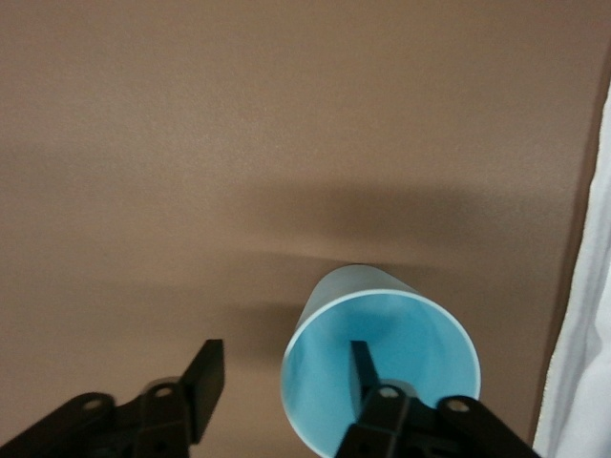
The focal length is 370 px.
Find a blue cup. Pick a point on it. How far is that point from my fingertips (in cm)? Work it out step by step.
Where the fingertips would meet: at (285, 372), depth ≈ 16.4 cm
Blue cup: at (421, 348), depth ≈ 19.3 cm
Ahead = object depth - fingertip depth = 19.3 - 16.4 = 2.9 cm
Right of the fingertips ≈ 6.9 cm
Down from the fingertips ≈ -0.2 cm
Distance = √(ahead² + right² + down²) = √(2.9² + 6.9² + (-0.2)²) = 7.5 cm
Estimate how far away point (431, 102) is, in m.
0.205
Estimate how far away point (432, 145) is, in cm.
20.8
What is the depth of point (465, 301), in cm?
22.1
